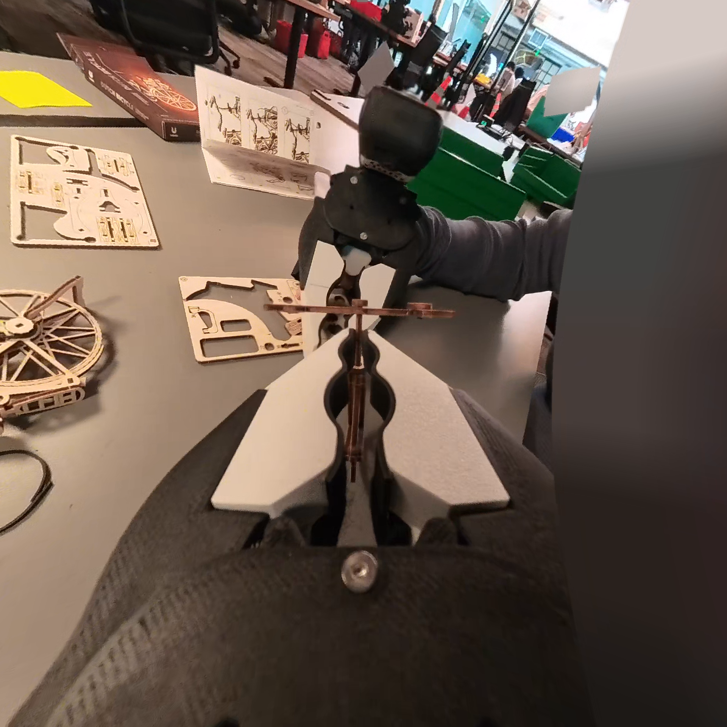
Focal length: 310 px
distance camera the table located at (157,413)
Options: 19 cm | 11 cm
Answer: 19 cm
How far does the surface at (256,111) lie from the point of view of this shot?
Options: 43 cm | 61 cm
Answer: 43 cm
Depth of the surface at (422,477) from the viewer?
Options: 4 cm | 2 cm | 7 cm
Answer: 7 cm
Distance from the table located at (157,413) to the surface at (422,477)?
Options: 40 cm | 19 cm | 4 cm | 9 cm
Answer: 19 cm
